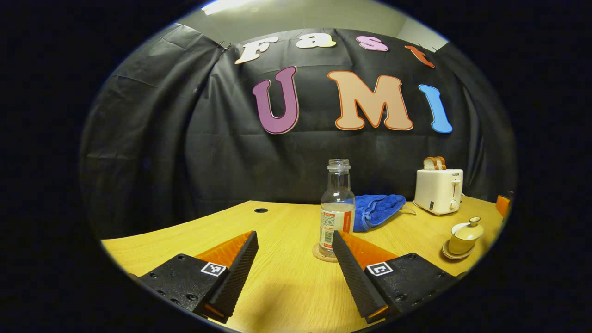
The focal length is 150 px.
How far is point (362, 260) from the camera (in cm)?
8.2
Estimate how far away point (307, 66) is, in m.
0.51
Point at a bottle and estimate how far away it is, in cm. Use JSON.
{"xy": [338, 199], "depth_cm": 21.6}
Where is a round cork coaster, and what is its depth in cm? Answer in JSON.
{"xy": [331, 259], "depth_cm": 21.1}
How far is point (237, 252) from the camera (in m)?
0.10
